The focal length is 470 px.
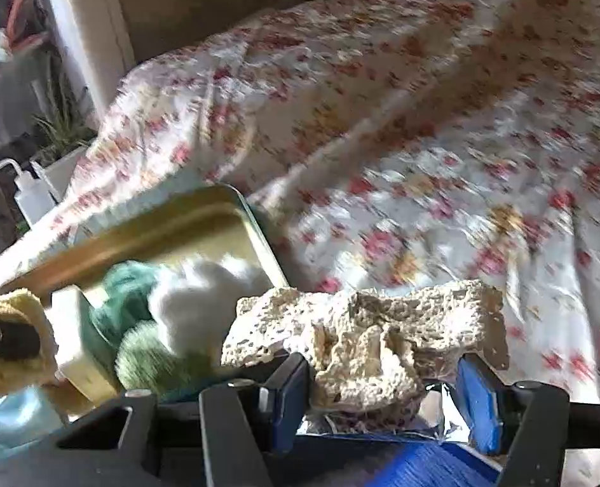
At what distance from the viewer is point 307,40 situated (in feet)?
1.788

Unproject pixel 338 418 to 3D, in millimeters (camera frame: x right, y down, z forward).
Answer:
(10, 50, 129)

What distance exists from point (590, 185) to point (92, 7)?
653 mm

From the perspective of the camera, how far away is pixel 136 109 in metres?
0.522

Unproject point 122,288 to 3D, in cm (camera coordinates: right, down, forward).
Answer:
(-13.4, 3.3, 34.0)

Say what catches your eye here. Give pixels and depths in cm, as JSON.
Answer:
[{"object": "bedspread", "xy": [597, 160], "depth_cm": 37.0}, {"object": "tray", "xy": [165, 223], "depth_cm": 45.9}, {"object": "cotton wad", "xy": [203, 293], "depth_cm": 31.1}, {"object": "bar", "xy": [82, 344], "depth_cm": 32.0}, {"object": "squeeze bottle", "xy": [33, 195], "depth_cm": 74.7}]

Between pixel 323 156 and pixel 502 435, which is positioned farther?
pixel 323 156

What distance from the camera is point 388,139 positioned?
1.560ft

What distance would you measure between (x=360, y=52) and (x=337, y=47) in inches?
1.15

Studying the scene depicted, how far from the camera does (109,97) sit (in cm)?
64.1

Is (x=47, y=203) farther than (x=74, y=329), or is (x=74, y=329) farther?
(x=47, y=203)

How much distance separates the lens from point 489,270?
0.326 metres

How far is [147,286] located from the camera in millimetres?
339

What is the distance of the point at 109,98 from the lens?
2.106 ft

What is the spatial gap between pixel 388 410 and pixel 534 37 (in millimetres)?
620

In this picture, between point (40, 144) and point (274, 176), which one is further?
point (40, 144)

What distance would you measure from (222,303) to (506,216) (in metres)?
0.229

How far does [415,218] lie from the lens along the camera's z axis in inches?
15.18
